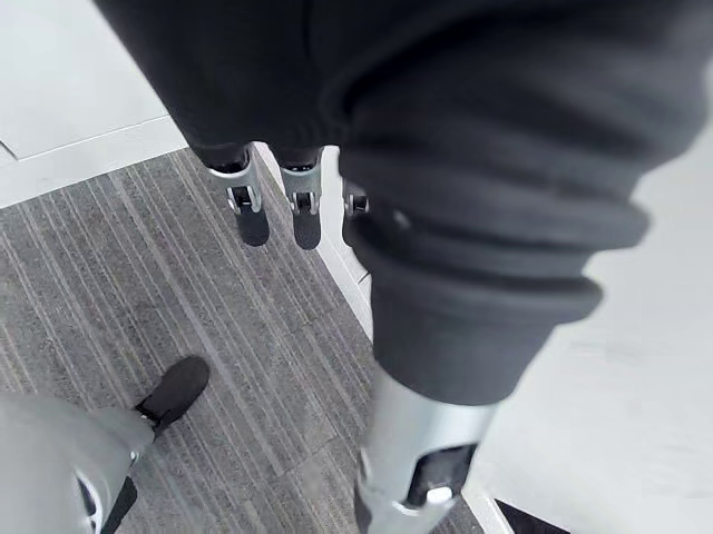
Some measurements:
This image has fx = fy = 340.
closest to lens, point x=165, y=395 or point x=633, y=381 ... point x=633, y=381
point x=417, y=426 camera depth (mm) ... 65
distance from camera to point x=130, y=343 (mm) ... 564
